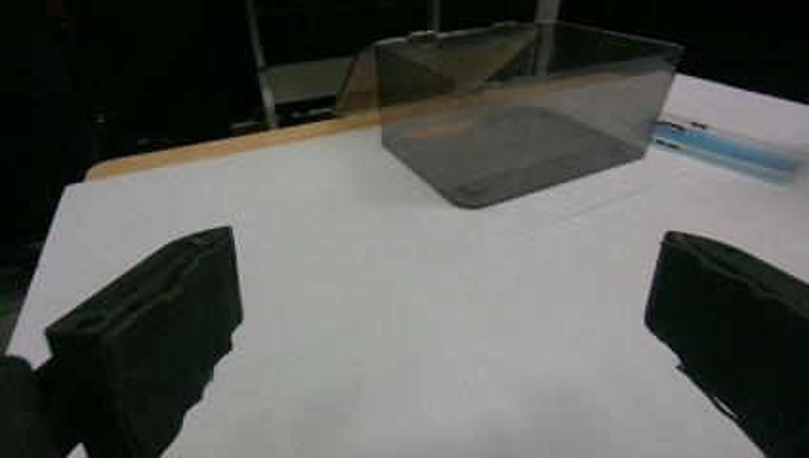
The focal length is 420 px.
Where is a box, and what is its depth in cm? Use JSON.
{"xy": [521, 104], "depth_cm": 29.3}
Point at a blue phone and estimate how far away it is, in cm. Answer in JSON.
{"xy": [760, 159], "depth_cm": 39.7}
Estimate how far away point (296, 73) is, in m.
1.721
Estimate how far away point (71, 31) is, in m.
1.426
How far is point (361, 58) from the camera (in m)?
0.415
